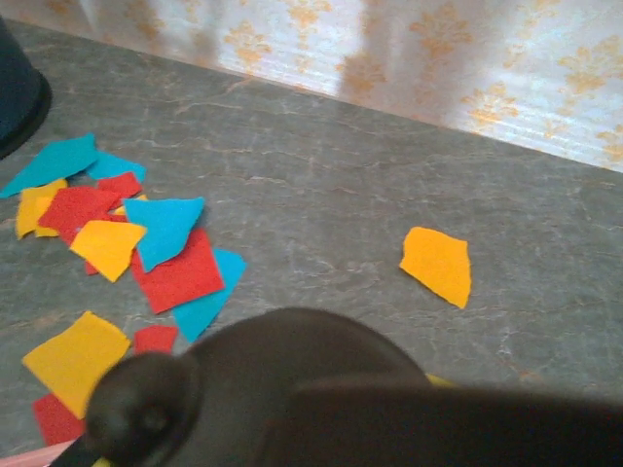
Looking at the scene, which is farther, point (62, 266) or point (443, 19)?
point (443, 19)

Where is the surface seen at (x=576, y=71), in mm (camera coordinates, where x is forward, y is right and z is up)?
(350, 243, 148)

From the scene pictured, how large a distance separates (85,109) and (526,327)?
493 millimetres

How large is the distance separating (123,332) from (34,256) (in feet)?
0.36

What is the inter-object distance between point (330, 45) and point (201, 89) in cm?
16.1

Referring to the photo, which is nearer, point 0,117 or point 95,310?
point 95,310

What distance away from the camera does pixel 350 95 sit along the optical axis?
0.45 m

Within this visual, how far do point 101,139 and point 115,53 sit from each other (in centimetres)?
16.9

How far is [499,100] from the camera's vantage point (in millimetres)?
397

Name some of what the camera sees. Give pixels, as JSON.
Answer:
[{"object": "dark brush", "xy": [292, 389]}]

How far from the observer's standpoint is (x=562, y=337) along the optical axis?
11.65 inches

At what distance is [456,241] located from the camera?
342mm

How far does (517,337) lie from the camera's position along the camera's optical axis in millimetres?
295

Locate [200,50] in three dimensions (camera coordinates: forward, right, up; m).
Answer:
(0.479, -0.146, 0.229)

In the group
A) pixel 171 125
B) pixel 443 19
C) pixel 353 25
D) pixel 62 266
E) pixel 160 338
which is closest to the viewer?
pixel 160 338

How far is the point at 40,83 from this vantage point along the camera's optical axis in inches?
16.63

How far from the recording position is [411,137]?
42.3 centimetres

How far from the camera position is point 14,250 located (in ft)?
1.04
